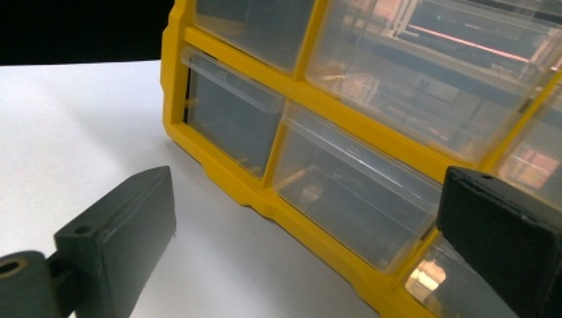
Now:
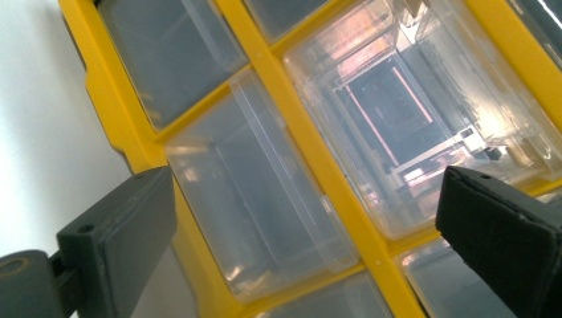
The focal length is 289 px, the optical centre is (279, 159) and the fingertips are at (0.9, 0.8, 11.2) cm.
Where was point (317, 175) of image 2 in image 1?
[380, 147]
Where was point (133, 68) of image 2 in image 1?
[225, 146]
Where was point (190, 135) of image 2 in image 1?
[284, 169]
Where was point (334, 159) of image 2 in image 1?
[386, 127]
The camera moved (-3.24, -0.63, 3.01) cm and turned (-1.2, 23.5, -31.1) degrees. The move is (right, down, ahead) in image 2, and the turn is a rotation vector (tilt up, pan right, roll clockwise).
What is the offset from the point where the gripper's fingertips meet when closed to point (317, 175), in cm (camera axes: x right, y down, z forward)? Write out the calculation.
Same point in image 1: (380, 147)
Lens distortion: small
Corrected for the turn = (380, 147) rotated by (1.2, -23.5, 31.1) degrees = (257, 162)
Disparity in x = 257 − 317 = -60 px
Pixels from centre = 257 − 279 = -22 px
Depth = (focal length × move right − pixels from centre × move ahead) ÷ disparity = (289 × (-3.24) − (-22) × 3.01) ÷ (-60) = (-936.36 − (-66.22)) ÷ (-60) = -870.14 ÷ (-60) = 14.5 cm
Right of the camera = (x − centre x) × depth ÷ focal length = (317 − 279) × 14.5 ÷ 289 = 1.9 cm
Down from the camera = (y − centre y) × depth ÷ focal length = (175 − 159) × 14.5 ÷ 289 = 0.8 cm
From the fingertips = (right, down, depth) − fingertips = (1.9, 0.8, 14.5) − (0.9, 0.8, 11.2) = (1.0, 0.0, 3.3) cm
Is that point where the fingertips would close? no
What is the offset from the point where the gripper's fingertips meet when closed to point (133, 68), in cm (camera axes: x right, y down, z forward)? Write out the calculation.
Same point in image 1: (225, 146)
Lens distortion: small
Corrected for the turn = (225, 146) rotated by (1.2, -23.5, 31.1) degrees = (110, 71)
Disparity in x = 110 − 133 = -23 px
Pixels from centre = 110 − 279 = -169 px
Depth = (focal length × move right − pixels from centre × move ahead) ÷ disparity = (289 × (-3.24) − (-169) × 3.01) ÷ (-23) = (-936.36 − (-508.69)) ÷ (-23) = -427.67 ÷ (-23) = 18.6 cm
Right of the camera = (x − centre x) × depth ÷ focal length = (133 − 279) × 18.6 ÷ 289 = -9.4 cm
Down from the camera = (y − centre y) × depth ÷ focal length = (68 − 159) × 18.6 ÷ 289 = -5.9 cm
From the fingertips = (right, down, depth) − fingertips = (-9.4, -5.9, 18.6) − (0.9, 0.8, 11.2) = (-10.3, -6.7, 7.4) cm
Is that point where the fingertips would close? no
